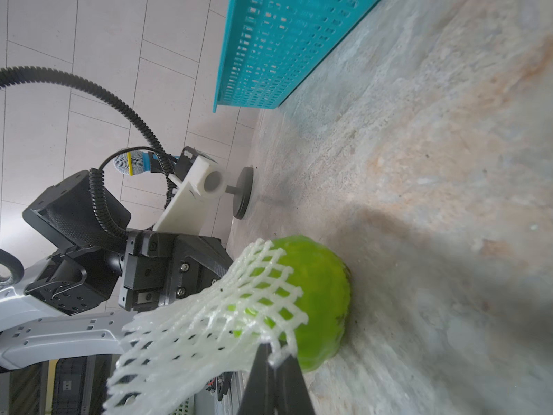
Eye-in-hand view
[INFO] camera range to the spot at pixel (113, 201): 256 millimeters
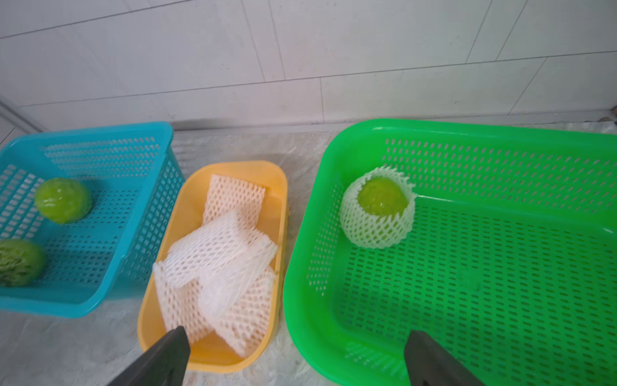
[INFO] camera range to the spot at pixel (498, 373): 238 millimeters
